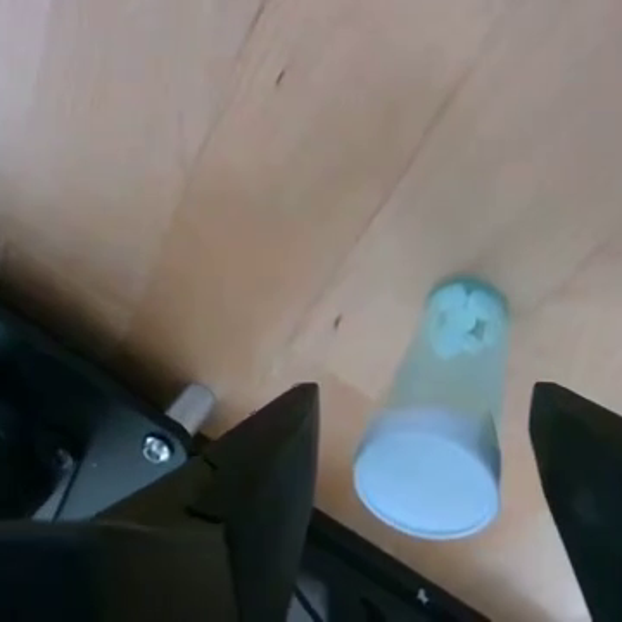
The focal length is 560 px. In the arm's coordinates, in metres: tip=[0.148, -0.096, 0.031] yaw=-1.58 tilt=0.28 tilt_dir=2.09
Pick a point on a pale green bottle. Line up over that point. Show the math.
Pale green bottle: pixel (437, 415)
Spot straight below the gripper: (422, 414)
Gap right in the picture ≈ 0.004 m
Gap up in the picture ≈ 0.006 m
Picture right, in the arm's axes = (cos(yaw), sin(yaw)) = (cos(-1.58), sin(-1.58)) = (-0.009, -1.000)
Picture up, in the arm's axes = (-sin(yaw), cos(yaw)) = (1.000, -0.009)
Move = gap right × picture right + gap up × picture up = 0.004 × (-0.009, -1.000) + 0.006 × (1.000, -0.009) = (0.006, -0.004) m
New position = tip + move = (0.148, -0.096) + (0.006, -0.004) = (0.154, -0.100) m
Length of the move = √(0.006² + (-0.004)²) = 0.007 m
Lined up already (within 0.02 m)? 0.007 < 0.02, so yes
